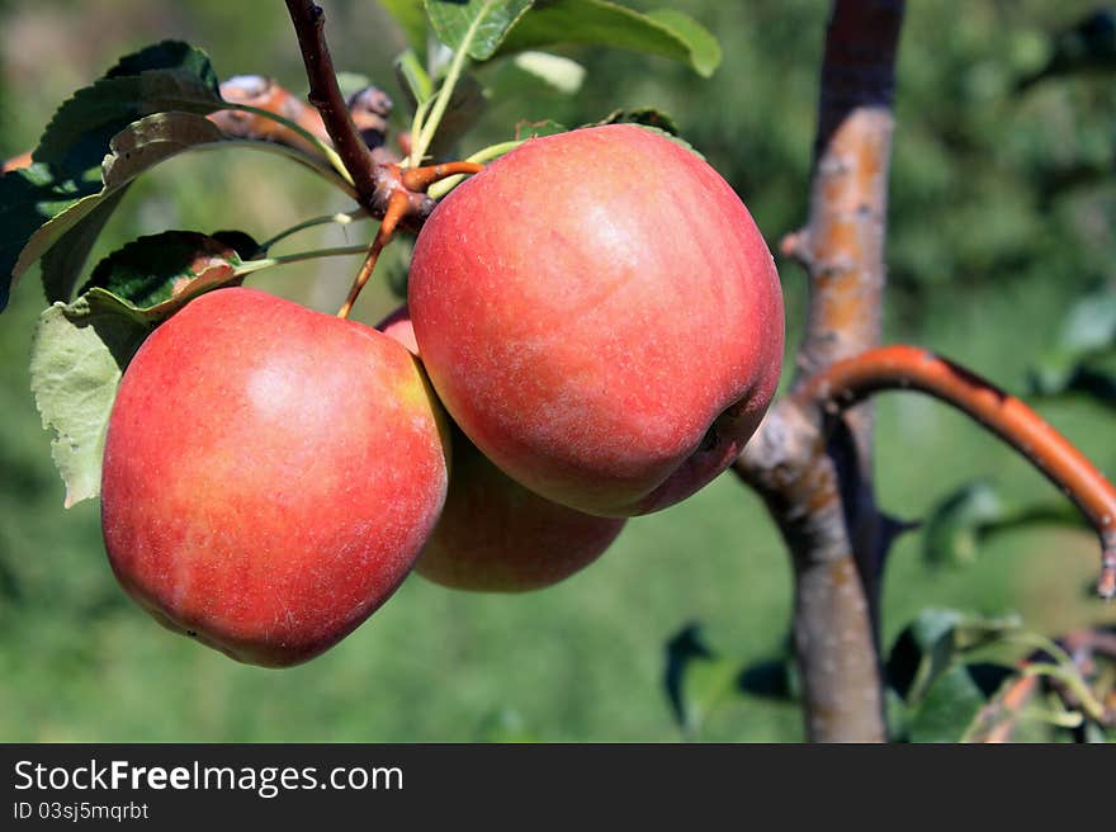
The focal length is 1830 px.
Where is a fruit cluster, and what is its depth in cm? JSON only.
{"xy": [447, 405], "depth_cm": 36.1}
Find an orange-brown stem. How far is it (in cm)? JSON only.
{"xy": [378, 246], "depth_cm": 37.2}
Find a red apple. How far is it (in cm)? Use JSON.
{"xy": [599, 318], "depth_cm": 34.1}
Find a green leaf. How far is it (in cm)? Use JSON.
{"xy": [112, 340], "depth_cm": 37.5}
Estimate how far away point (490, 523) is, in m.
0.404
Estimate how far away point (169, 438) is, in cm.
35.2
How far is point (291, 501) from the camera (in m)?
0.350
